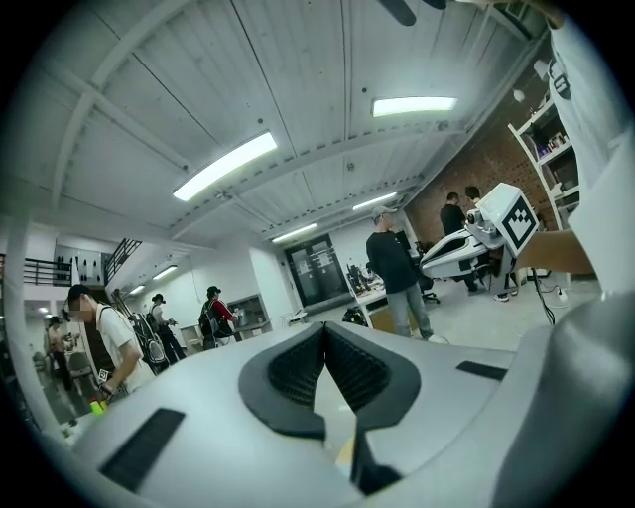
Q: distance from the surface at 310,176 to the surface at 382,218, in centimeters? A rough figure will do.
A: 163 cm
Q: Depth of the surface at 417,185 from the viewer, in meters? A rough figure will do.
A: 3.91 m
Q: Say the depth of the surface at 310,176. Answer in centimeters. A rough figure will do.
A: 246 cm
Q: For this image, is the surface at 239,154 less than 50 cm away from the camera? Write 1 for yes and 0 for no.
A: 0
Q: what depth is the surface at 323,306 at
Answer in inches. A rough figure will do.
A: 198 in
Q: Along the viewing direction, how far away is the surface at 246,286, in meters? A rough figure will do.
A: 3.04 m
